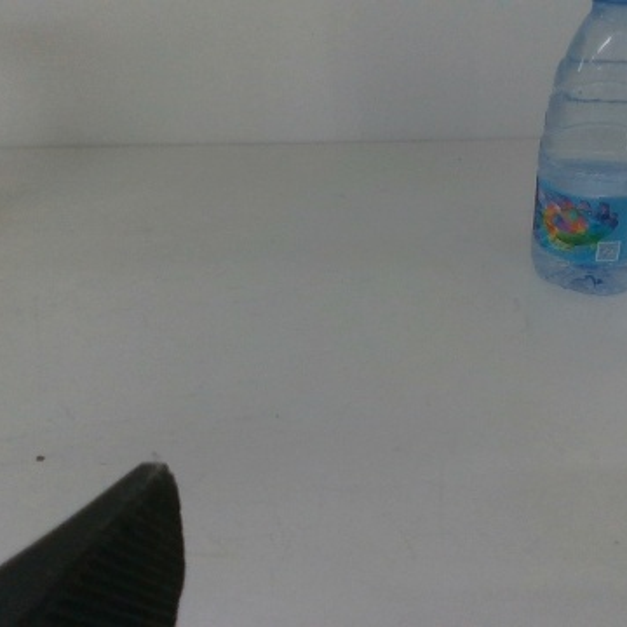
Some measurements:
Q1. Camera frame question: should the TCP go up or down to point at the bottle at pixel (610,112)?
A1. Go up to aim at the bottle at pixel (610,112).

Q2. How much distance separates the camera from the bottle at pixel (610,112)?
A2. I'd estimate 38.3 centimeters.

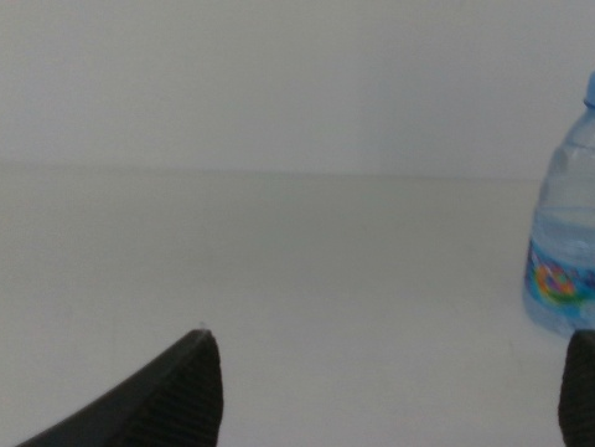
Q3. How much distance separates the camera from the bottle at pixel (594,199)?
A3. I'd estimate 32.5 centimeters.

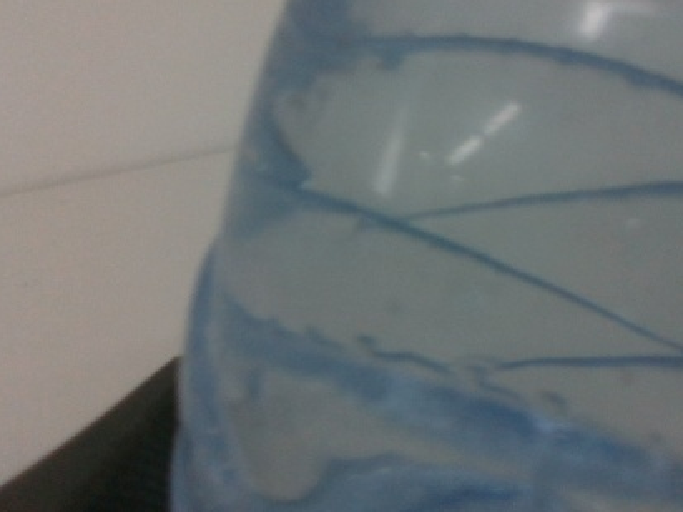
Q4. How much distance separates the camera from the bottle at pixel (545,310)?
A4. I'd estimate 21.6 centimeters.

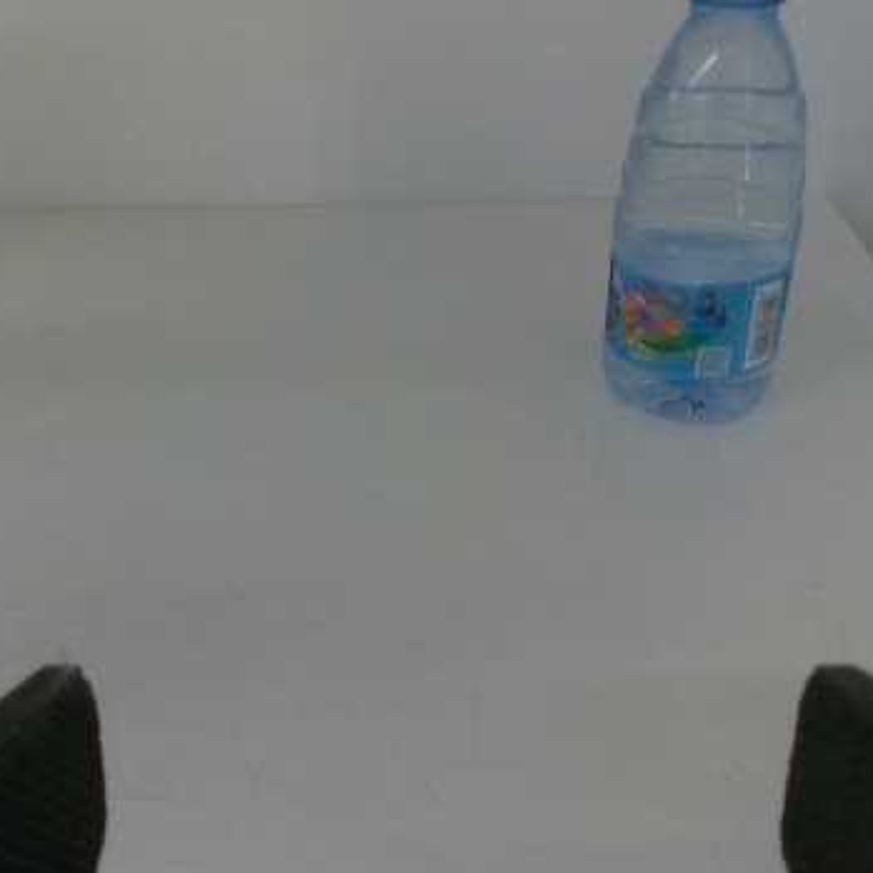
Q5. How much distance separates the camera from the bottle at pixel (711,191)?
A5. I'd estimate 38.8 centimeters.

